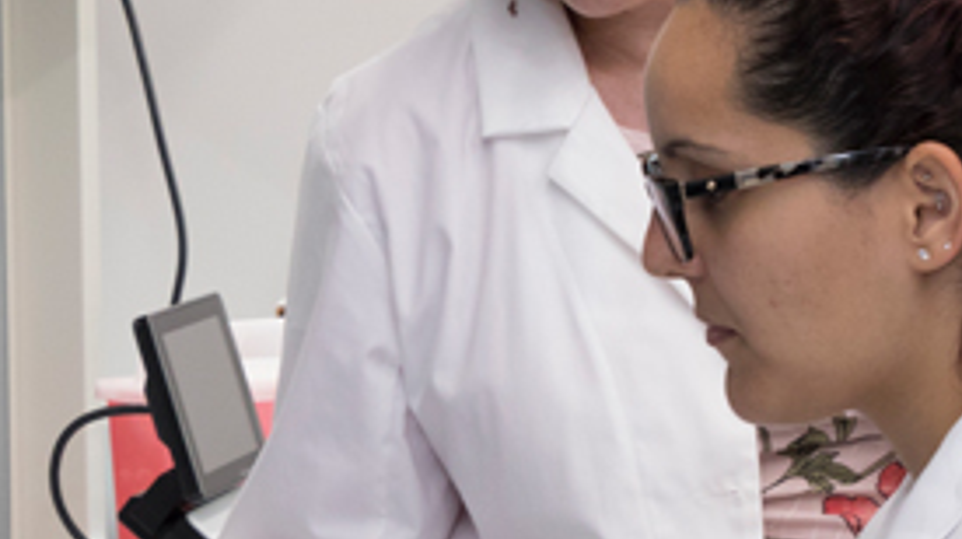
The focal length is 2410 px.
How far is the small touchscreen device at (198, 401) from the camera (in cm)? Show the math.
Opposite edges: (171, 305), (229, 493)
Real size ≈ 15.4 cm
Apparent size = √((229 − 171)² + (493 − 305)²) = 197 px
Depth = focal length × real size ÷ apparent size = 2410 × 15.4 ÷ 197 = 188.4 cm
